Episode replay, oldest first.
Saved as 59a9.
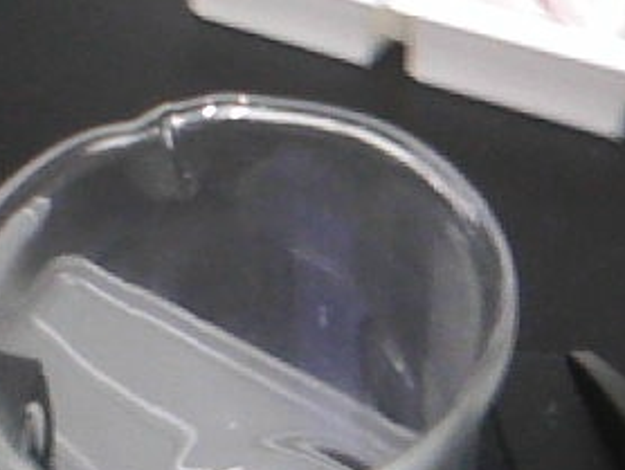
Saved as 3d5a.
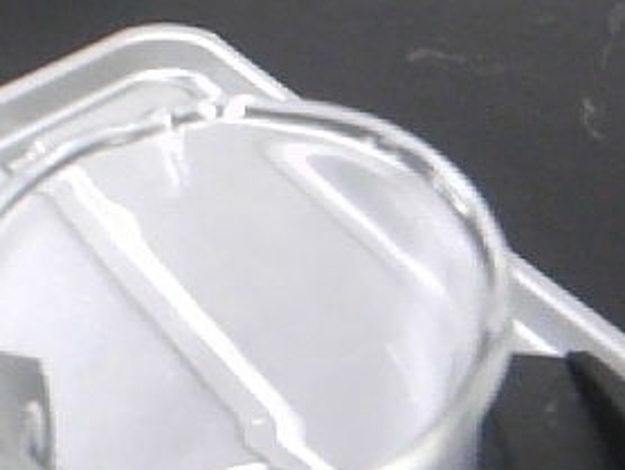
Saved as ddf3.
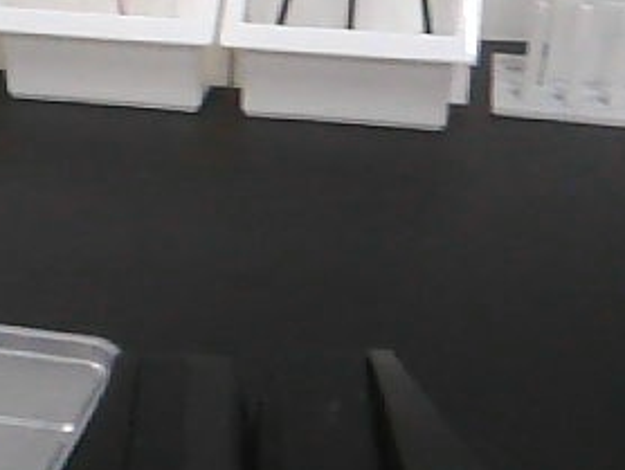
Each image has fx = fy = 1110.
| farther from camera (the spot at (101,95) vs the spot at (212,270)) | The spot at (101,95). |
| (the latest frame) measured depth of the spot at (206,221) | 0.573 m. |
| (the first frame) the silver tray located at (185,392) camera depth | 0.139 m. |
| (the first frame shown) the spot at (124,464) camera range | 0.136 m. |
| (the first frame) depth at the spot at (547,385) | 0.105 m. |
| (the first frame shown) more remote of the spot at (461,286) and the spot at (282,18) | The spot at (282,18). |
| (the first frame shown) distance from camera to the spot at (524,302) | 0.512 m. |
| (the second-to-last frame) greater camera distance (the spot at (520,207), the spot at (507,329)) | The spot at (520,207). |
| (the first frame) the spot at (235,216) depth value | 0.128 m. |
